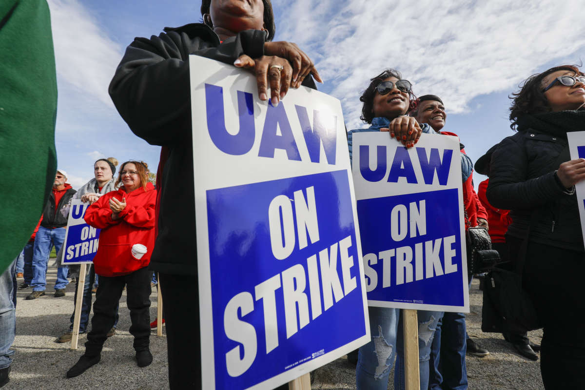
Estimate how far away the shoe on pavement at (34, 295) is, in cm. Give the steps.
Endpoints: (25, 297), (44, 294)
Actual size ~ 36.5 cm
Size in the image = sqrt((44 - 25)**2 + (297 - 294)**2) = 19 px
Focal length ~ 300 px
Depth = focal length * actual size / size in the image = 300 * 36.5 / 19 = 576.3 cm
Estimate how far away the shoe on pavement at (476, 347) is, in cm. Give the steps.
Endpoints: (466, 338), (488, 354)
Actual size ~ 28.3 cm
Size in the image = sqrt((488 - 466)**2 + (354 - 338)**2) = 27 px
Depth = focal length * actual size / size in the image = 300 * 28.3 / 27 = 314.4 cm
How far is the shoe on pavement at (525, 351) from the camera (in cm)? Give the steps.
Endpoints: (509, 342), (538, 357)
Actual size ~ 33.0 cm
Size in the image = sqrt((538 - 509)**2 + (357 - 342)**2) = 33 px
Depth = focal length * actual size / size in the image = 300 * 33.0 / 33 = 300.0 cm
